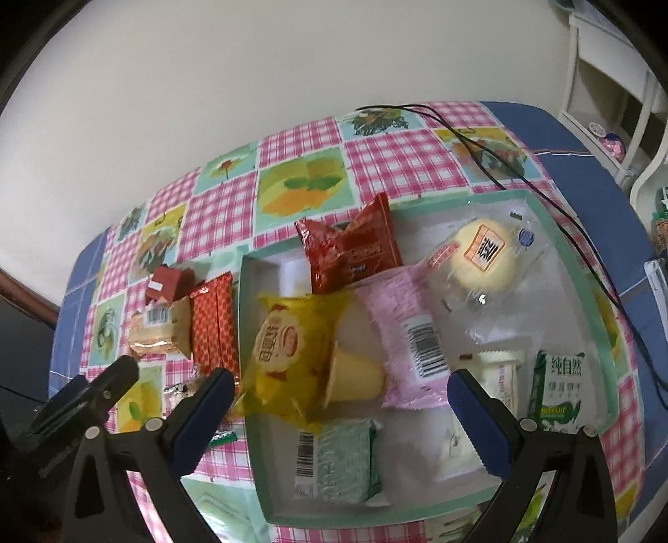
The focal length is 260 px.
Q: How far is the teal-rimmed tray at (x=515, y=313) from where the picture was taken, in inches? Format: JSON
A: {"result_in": 6.9}
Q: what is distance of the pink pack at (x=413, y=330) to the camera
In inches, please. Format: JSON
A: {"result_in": 5.9}
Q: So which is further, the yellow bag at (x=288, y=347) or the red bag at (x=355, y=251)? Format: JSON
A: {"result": "red bag"}
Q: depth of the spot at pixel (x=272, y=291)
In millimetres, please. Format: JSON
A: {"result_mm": 234}
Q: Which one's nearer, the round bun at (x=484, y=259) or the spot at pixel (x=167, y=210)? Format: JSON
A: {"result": "round bun at (x=484, y=259)"}
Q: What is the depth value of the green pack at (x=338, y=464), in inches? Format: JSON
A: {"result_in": 5.5}
